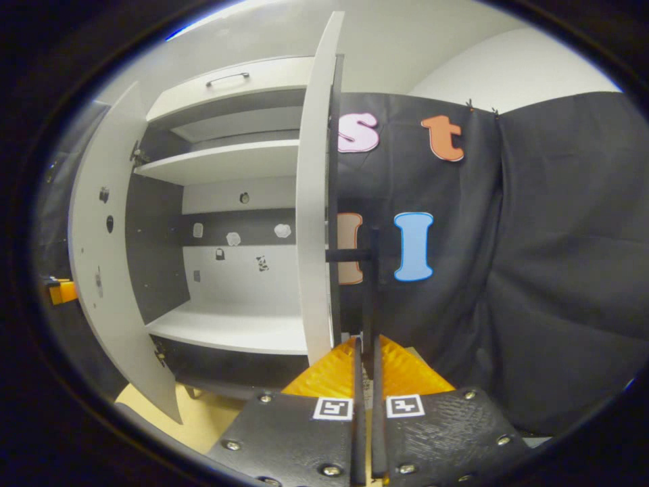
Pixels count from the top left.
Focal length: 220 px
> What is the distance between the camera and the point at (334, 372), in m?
roughly 0.093 m
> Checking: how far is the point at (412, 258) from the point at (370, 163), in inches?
roughly 17.0 in
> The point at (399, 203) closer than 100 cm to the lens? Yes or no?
yes
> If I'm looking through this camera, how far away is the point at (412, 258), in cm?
roughly 74.7 cm
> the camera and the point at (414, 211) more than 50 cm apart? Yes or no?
yes
